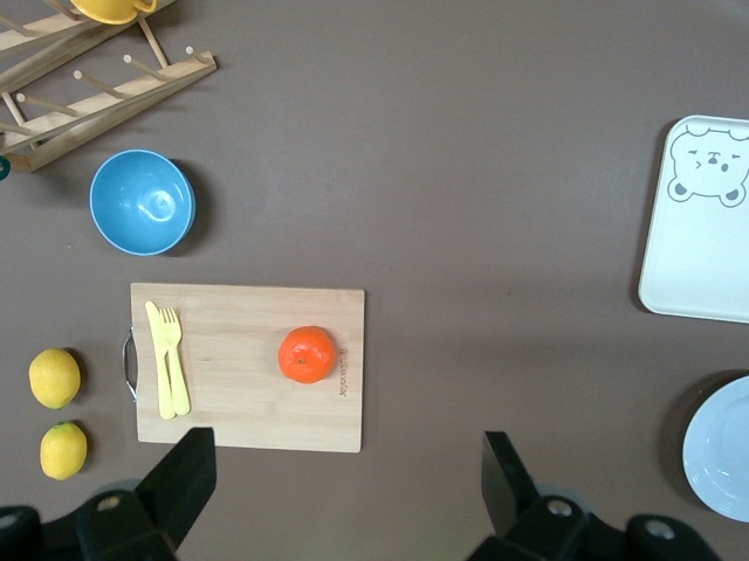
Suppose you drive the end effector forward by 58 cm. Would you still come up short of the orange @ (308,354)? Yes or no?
no
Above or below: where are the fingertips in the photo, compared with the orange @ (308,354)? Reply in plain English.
The fingertips appear below the orange @ (308,354) in the photo.
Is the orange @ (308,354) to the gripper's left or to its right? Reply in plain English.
Horizontally, the orange @ (308,354) is offset from the gripper to the left.
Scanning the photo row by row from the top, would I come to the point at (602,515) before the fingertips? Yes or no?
No.
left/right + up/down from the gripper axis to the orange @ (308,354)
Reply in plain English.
To line the gripper up with the orange @ (308,354) in its own frame, it should move 7.9 cm to the left and 6.2 cm down.
